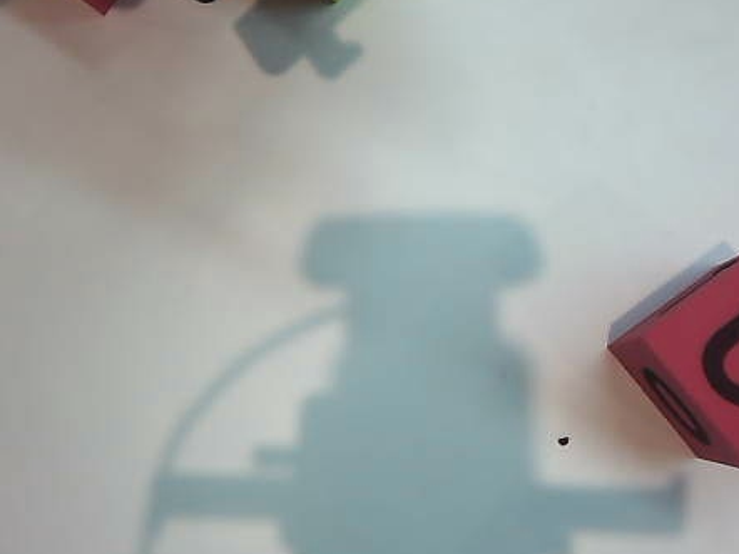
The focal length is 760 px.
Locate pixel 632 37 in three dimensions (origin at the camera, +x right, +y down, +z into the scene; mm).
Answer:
(101, -91, 300)

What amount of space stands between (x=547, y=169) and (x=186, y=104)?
0.15m

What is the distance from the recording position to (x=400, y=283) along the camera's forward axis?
29.3cm

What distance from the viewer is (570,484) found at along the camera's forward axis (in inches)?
10.84

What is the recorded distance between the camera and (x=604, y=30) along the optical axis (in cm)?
30.2

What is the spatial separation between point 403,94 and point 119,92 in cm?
11.7

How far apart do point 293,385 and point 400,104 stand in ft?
0.39

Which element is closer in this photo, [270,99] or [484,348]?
[484,348]

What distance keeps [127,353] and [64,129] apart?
9.8 centimetres

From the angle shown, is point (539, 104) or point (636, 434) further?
point (539, 104)

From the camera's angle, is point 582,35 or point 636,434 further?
point 582,35

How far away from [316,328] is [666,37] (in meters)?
0.17

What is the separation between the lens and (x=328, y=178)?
303 mm

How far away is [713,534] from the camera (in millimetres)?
268

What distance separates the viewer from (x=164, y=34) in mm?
320

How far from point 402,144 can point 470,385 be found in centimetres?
9.8

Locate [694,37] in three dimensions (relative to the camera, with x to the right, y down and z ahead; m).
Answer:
(0.123, -0.090, 0.298)

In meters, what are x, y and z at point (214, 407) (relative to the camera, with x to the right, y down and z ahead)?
(-0.060, 0.051, 0.292)

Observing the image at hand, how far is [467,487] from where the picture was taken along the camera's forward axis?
27.8 centimetres

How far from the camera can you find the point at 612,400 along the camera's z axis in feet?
0.91

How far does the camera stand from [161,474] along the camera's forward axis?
0.951 feet
